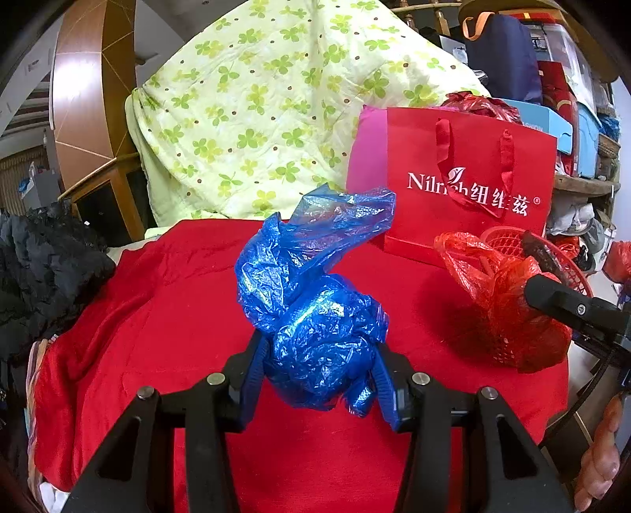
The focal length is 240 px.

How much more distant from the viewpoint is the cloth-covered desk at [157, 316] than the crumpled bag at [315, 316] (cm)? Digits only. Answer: 38.8
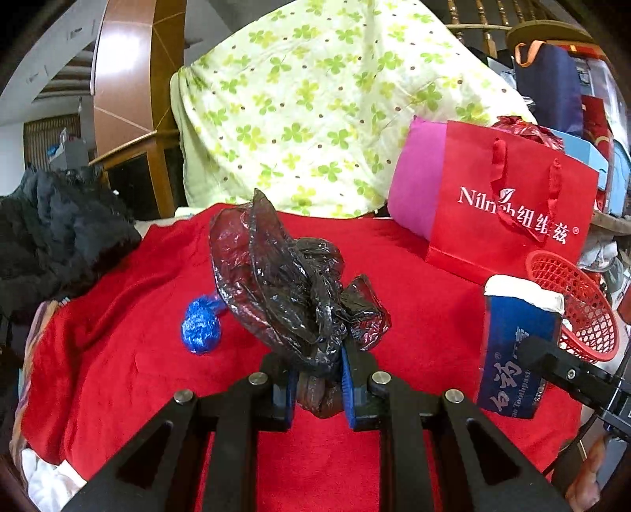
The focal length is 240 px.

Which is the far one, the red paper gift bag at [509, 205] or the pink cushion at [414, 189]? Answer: pink cushion
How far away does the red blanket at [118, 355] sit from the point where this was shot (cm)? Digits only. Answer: 32.9
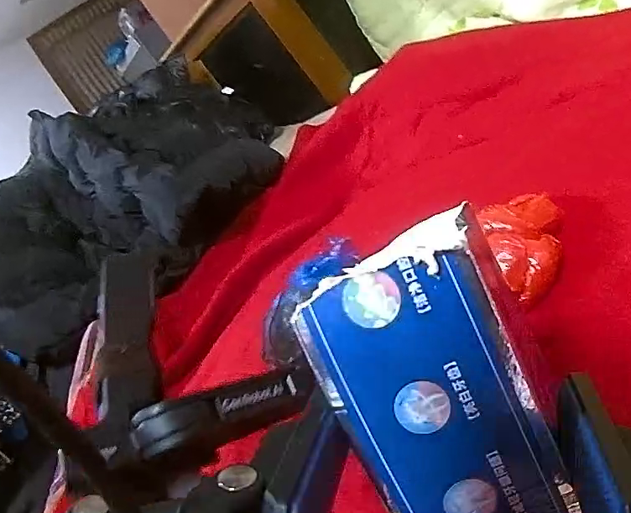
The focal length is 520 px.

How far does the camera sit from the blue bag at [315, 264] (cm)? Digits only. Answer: 44.0
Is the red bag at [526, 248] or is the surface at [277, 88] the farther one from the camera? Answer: surface at [277, 88]
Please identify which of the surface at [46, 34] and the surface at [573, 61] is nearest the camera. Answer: surface at [573, 61]
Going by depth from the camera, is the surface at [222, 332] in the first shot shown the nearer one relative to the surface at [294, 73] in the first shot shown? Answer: yes
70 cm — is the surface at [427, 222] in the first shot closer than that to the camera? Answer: yes
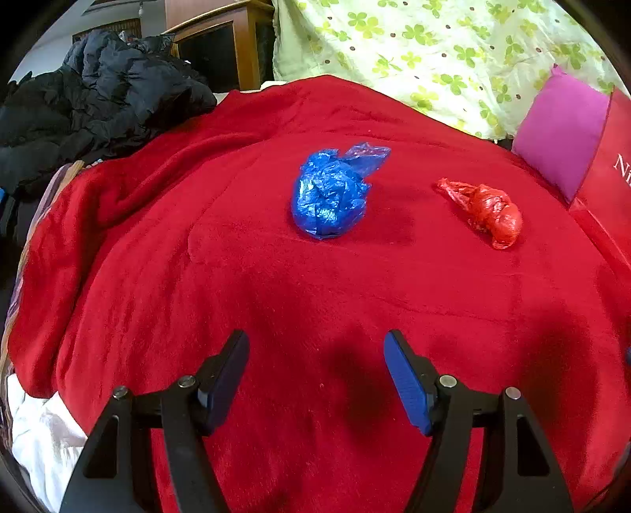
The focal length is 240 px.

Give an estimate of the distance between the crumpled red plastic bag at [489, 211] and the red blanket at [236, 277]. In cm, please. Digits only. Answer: 26.1
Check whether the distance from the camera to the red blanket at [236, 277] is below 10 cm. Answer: no
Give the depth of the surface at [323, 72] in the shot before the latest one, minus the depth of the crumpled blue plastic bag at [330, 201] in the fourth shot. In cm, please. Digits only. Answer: 91.0
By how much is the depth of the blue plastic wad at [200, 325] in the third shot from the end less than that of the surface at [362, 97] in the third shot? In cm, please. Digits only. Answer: 41.8
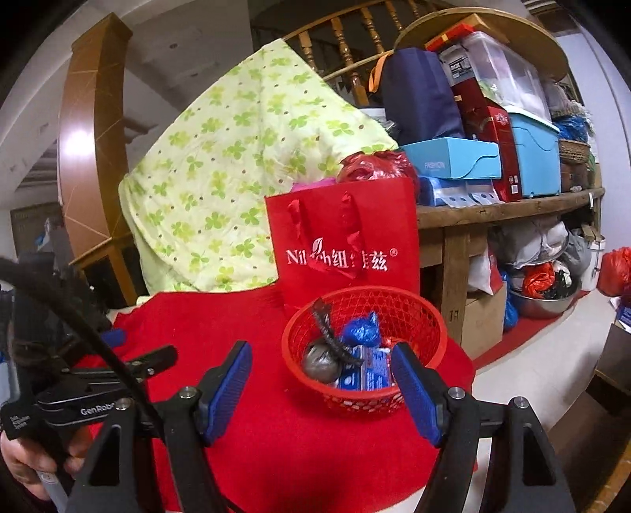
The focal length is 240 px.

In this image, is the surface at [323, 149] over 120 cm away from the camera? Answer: no
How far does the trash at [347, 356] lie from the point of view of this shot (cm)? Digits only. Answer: 27.8
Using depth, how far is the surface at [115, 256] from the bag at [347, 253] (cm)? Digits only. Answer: 124.0
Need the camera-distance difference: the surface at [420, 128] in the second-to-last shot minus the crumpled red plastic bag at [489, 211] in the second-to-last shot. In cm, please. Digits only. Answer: 24.1
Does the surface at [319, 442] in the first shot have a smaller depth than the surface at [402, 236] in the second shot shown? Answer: yes
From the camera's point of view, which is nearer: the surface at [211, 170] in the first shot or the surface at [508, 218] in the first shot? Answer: surface at [508, 218] in the first shot
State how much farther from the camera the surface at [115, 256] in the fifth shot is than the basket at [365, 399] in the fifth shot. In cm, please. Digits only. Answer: 71.5
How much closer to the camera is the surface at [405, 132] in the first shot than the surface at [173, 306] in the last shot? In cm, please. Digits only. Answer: 45.7
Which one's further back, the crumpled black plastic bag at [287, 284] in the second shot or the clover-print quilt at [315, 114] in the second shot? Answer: clover-print quilt
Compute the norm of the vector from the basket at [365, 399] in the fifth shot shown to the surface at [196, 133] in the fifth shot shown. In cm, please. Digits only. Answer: 142.2
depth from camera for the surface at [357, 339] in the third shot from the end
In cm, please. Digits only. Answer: 9.9
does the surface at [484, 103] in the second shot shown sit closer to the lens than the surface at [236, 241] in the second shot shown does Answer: no
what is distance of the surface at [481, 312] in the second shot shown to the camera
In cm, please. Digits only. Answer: 37.9
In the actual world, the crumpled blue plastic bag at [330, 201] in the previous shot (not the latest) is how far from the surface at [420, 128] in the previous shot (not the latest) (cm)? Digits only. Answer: 42.5
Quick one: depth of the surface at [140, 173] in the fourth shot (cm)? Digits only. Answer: 30.5
